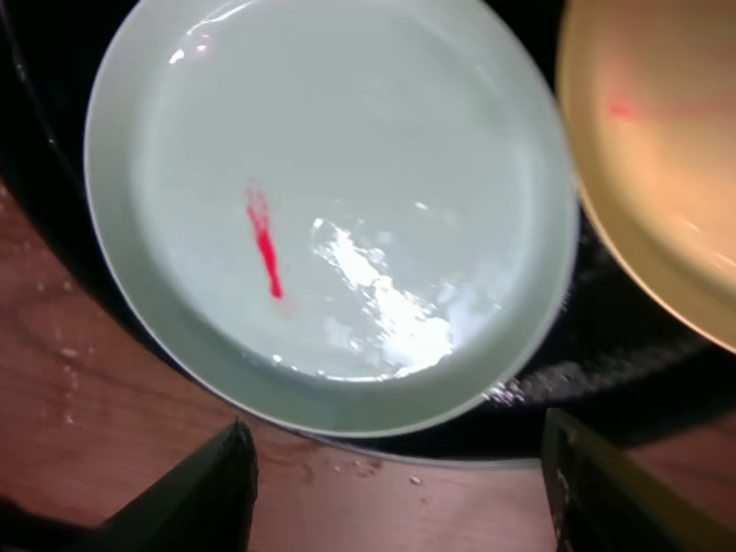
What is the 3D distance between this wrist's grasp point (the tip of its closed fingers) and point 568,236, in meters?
0.105

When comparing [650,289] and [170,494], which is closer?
[170,494]

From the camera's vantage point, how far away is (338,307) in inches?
8.36

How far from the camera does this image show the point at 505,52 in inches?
5.80

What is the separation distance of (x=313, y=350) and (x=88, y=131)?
12.5 cm

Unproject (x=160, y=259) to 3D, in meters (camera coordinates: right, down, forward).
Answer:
(-0.092, -0.007, 0.224)

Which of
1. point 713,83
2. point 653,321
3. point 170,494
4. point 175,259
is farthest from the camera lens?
point 175,259

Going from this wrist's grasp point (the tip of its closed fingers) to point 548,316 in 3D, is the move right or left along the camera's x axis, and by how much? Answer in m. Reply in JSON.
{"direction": "right", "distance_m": 0.061}

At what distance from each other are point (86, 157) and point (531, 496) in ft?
0.797

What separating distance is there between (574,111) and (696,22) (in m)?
0.042

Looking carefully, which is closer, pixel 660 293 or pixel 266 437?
pixel 660 293

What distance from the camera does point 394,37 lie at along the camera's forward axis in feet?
0.541

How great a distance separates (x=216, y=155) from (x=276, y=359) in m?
0.094

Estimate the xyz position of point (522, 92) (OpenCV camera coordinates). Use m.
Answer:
(0.048, -0.057, 0.153)

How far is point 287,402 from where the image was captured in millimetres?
226

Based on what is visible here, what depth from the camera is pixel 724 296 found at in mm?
161

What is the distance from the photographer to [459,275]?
19.2cm

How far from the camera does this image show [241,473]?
0.089 m

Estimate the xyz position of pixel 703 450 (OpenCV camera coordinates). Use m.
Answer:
(0.139, 0.072, 0.200)

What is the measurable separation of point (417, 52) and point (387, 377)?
0.132 metres

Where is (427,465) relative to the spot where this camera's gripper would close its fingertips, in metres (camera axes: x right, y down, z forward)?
(0.025, 0.056, 0.143)

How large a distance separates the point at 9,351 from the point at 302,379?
0.614ft

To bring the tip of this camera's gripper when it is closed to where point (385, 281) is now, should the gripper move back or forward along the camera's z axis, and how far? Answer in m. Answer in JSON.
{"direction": "forward", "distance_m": 0.107}

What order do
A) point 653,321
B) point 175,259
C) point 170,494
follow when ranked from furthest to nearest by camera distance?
point 175,259 > point 653,321 > point 170,494

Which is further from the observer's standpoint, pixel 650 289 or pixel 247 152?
pixel 247 152

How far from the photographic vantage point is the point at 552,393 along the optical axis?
0.203 m

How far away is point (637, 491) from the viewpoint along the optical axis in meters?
0.062
